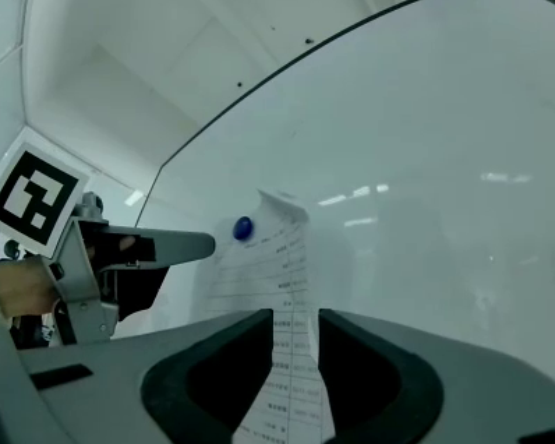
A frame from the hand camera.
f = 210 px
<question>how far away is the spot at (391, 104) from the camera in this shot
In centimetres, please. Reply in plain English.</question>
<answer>Roughly 18.1cm.</answer>
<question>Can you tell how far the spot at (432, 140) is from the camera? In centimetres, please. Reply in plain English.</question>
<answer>About 13.9cm from the camera.</answer>
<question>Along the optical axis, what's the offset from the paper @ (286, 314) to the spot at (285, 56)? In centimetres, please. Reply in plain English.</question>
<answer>The spot at (285, 56) is farther by 178.7cm.</answer>
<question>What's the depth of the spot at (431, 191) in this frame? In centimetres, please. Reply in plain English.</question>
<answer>Roughly 12.8cm.</answer>
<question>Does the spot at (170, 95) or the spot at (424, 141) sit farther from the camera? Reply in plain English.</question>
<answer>The spot at (170, 95) is further away.</answer>
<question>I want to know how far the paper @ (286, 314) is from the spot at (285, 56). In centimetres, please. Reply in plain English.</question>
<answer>About 262.1cm, straight-line.</answer>
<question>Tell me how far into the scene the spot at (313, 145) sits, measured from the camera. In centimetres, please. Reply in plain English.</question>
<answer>The spot at (313, 145) sits about 23.6cm away.</answer>
